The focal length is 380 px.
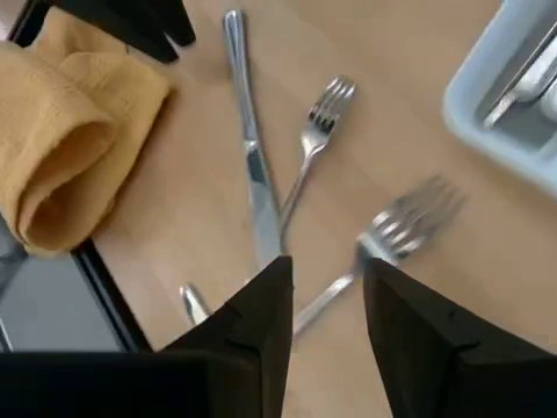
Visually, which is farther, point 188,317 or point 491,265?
point 188,317

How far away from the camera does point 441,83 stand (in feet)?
0.735

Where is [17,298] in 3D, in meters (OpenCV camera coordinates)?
(-1.319, 0.457, 1.971)

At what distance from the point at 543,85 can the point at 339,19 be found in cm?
13.7

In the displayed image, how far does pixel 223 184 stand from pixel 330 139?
95 millimetres

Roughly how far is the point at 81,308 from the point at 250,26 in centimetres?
30.3

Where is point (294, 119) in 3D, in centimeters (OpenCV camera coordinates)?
(1.2, -6.5, 27.3)

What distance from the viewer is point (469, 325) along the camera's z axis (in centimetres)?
6.4

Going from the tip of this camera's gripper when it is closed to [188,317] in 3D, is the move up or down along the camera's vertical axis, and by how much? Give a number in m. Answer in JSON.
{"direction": "down", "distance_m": 0.070}

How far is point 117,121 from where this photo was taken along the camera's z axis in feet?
1.098

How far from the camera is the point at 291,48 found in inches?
10.94

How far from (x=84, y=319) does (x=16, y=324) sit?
201.4 cm

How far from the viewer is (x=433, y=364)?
0.206 feet

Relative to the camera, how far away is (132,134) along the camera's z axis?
1.105ft

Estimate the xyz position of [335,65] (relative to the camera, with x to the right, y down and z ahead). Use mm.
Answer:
(40, -99, 260)

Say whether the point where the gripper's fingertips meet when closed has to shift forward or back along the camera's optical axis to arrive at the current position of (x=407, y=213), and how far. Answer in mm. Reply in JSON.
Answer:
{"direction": "forward", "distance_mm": 120}

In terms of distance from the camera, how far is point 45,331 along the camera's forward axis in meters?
1.839

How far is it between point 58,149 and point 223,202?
144mm

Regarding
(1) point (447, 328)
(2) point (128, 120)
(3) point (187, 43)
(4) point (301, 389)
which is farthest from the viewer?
(2) point (128, 120)

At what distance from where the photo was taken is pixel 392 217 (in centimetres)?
23.3

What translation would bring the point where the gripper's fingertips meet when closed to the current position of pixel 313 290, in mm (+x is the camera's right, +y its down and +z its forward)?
(8, 37, 150)

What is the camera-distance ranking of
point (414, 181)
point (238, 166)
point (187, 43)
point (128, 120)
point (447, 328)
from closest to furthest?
point (447, 328) → point (187, 43) → point (414, 181) → point (238, 166) → point (128, 120)

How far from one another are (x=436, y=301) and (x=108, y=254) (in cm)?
35.2

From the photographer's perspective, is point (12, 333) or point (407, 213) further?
point (12, 333)

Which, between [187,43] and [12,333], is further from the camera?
[12,333]

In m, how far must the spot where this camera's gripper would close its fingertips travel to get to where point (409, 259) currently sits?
0.136

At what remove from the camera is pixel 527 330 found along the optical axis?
0.195m
